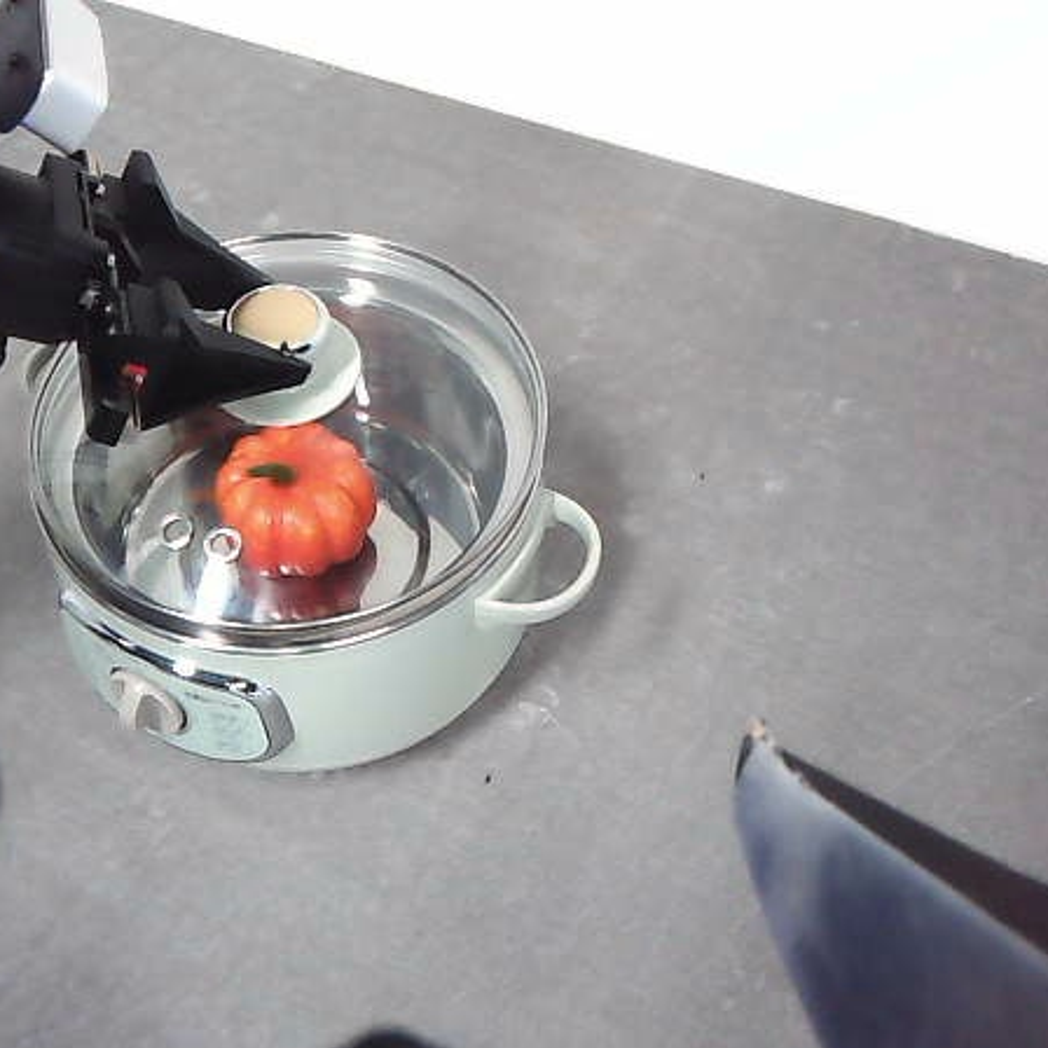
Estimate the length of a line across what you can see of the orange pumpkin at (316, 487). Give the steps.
Actual size ≈ 7.1 cm
Edges: (236, 528), (364, 464)
Size in pixels = √((364 - 236)² + (528 - 464)²) = 143 px
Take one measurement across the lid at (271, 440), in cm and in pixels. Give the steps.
Actual size ≈ 24.0 cm
Edges: (33, 440), (541, 440)
Size in pixels = 541 - 33 = 508 px
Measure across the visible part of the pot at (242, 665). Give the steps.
Actual size ≈ 23.0 cm
Edges: (61, 590), (544, 413)
Size in pixels = √((544 - 61)² + (590 - 413)²) = 514 px
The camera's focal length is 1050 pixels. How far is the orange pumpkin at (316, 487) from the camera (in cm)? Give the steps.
Distance = focal length × actual size / size in pixels = 1050 × 7.1 / 143 = 52.1 cm
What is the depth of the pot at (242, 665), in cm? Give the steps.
Distance = focal length × actual size / size in pixels = 1050 × 23.0 / 514 = 47.0 cm
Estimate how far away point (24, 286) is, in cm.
38.9
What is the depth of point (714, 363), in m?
0.693
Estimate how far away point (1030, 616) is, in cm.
57.7
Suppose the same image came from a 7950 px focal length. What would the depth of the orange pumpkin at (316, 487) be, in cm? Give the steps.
Distance = focal length × actual size / size in pixels = 7950 × 7.1 / 143 = 394.7 cm
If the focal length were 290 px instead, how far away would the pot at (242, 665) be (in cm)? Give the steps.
Distance = focal length × actual size / size in pixels = 290 × 23.0 / 514 = 13.0 cm
